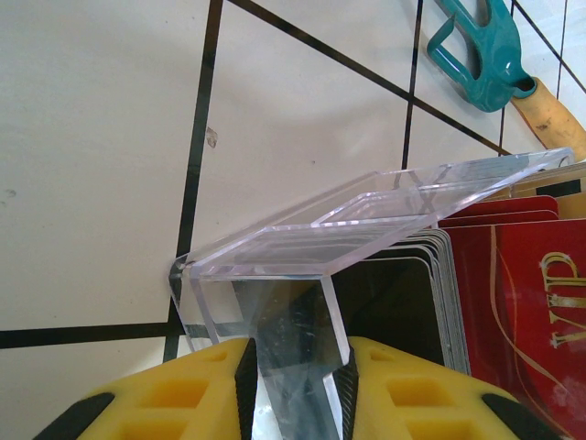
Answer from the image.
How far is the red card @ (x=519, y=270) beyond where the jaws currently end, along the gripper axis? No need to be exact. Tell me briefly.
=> 11 millimeters in the pointing direction.
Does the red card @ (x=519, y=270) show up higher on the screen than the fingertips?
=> Yes.
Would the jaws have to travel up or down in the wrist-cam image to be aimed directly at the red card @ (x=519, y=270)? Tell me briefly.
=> In the picture, up.
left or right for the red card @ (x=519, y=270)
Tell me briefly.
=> The red card @ (x=519, y=270)? right.
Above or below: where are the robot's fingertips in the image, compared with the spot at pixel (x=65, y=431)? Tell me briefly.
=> In the image, the robot's fingertips are above the spot at pixel (x=65, y=431).
